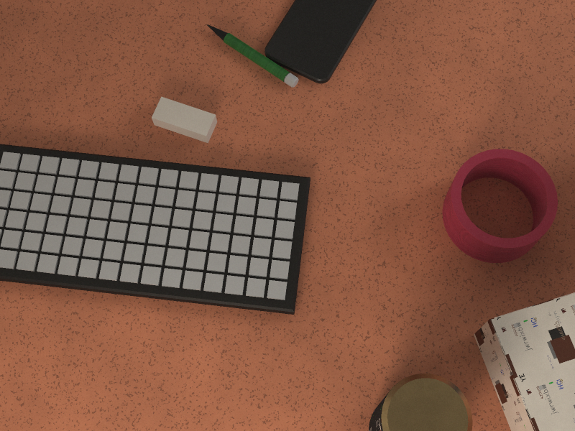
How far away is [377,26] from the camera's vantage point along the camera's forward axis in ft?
2.771

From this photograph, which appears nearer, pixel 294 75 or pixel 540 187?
pixel 540 187

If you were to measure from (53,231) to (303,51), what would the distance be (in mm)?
299

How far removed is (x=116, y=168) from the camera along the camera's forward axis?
77.8cm

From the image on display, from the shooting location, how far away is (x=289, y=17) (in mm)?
840

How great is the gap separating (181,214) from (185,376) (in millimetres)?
147

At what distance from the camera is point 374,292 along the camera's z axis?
0.753 metres

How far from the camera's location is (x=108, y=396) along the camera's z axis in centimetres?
72.5

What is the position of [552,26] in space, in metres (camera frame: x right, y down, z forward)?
(0.269, -0.192, 0.842)

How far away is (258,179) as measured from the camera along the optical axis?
2.545 ft

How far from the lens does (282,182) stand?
771 mm

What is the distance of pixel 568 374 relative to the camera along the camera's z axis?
0.661 metres

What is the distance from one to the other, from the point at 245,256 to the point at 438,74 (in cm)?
27.0

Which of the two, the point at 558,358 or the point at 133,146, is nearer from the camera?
the point at 558,358

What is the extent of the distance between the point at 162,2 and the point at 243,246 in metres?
0.285

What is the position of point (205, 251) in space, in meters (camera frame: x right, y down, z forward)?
(-0.074, 0.033, 0.753)
